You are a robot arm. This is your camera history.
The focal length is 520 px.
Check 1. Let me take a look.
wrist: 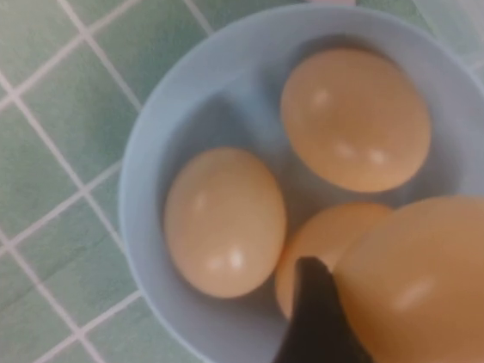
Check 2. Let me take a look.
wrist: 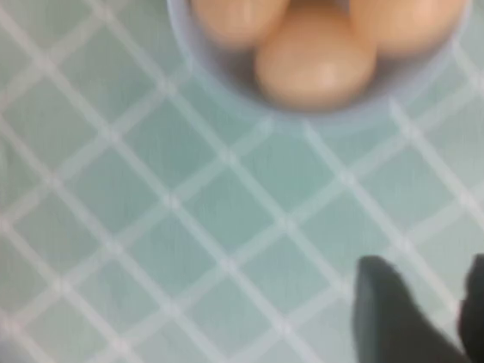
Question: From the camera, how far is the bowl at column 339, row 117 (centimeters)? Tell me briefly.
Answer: It's roughly 22.5 centimetres from the lens.

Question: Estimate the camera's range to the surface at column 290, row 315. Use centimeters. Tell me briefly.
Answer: Roughly 28.9 centimetres from the viewpoint.

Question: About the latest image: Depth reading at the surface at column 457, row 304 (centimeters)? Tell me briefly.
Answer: Estimated at 28.6 centimetres.

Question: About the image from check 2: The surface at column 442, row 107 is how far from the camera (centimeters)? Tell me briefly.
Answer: 26.7 centimetres or so.

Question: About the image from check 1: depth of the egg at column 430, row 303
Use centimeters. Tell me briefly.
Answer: About 9.5 centimetres.

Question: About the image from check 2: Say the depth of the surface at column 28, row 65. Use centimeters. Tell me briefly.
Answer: That's 27.1 centimetres.

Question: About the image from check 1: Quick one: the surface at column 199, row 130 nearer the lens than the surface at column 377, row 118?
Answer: nope

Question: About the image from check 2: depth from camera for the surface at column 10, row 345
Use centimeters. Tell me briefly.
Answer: The surface at column 10, row 345 sits about 29.7 centimetres away.

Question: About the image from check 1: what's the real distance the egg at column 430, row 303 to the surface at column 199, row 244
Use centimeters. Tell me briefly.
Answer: Around 9.6 centimetres, point to point.

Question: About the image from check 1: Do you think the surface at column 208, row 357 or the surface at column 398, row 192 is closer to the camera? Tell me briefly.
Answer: That's the surface at column 208, row 357.

